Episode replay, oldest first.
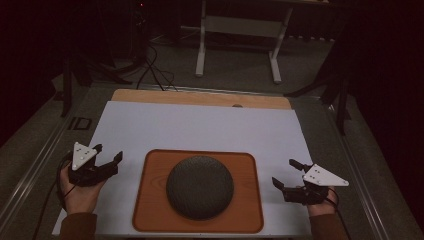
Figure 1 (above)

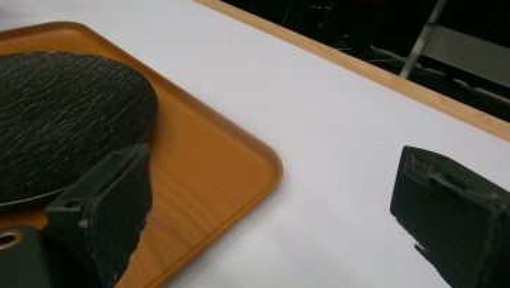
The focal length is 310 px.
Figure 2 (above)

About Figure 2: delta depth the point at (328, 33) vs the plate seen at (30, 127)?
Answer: 64.1 inches.
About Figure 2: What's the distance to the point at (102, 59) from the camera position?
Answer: 13.3 inches.
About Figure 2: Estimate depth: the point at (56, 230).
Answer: 2.4 inches.
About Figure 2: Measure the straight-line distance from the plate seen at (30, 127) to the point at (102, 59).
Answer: 4.6 inches.
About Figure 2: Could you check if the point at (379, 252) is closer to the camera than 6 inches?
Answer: No.
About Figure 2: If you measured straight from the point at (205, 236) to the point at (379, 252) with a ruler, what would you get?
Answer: 5.0 inches.
